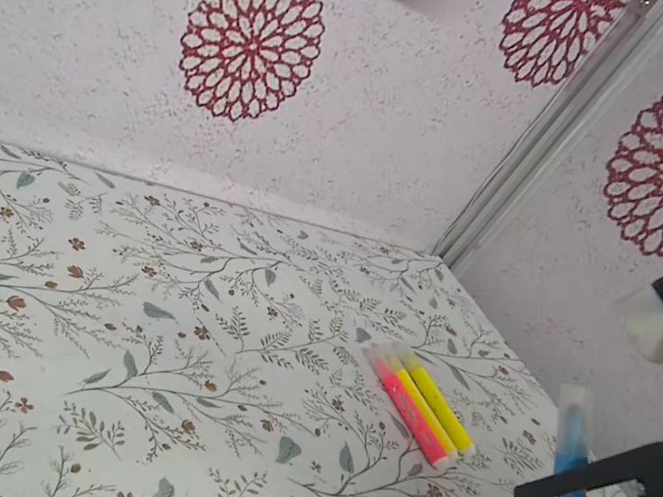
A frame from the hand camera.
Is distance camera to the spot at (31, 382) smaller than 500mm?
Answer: yes
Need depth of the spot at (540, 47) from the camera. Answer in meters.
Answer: Maybe 0.895m.
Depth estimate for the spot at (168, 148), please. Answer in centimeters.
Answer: About 73.6cm.
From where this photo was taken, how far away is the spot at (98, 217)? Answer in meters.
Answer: The spot at (98, 217) sits about 0.588m away.
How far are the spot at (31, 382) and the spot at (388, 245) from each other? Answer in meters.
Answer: Roughly 0.627m in a straight line.
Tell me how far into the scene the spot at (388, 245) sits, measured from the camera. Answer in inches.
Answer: The depth is 37.2in.
